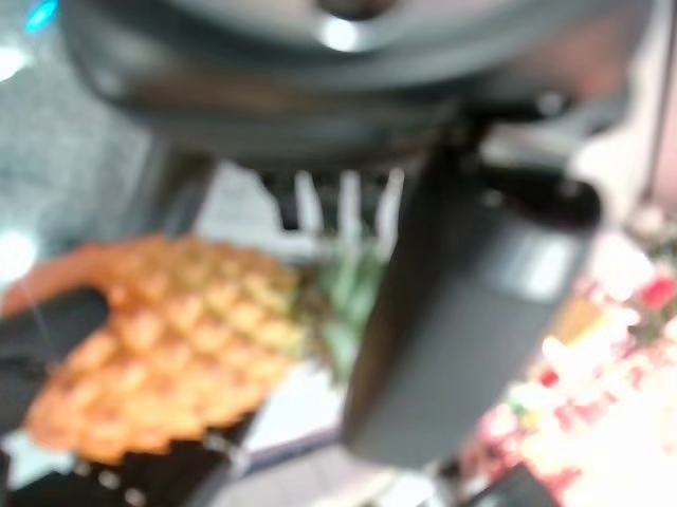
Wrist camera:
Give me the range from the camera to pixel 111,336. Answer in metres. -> 0.115 m
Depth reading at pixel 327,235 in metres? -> 0.156 m
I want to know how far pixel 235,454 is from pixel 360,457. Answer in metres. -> 0.113 m
